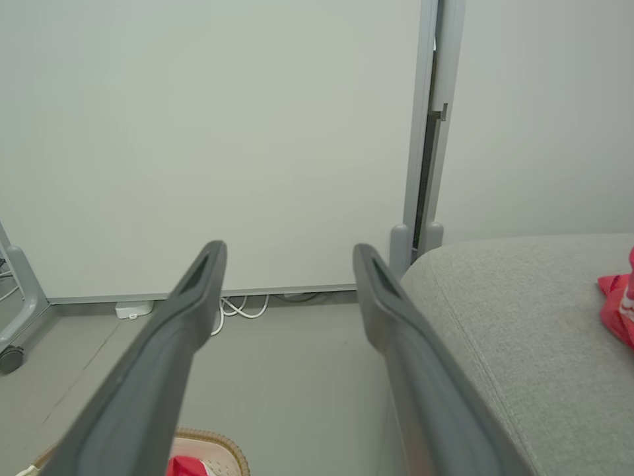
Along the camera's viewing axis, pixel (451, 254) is 45.3cm out.
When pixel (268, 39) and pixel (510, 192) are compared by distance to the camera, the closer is pixel (268, 39).
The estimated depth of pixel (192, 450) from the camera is 42.7cm.
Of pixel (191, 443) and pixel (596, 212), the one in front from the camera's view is pixel (191, 443).
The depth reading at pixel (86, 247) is 74.5cm.
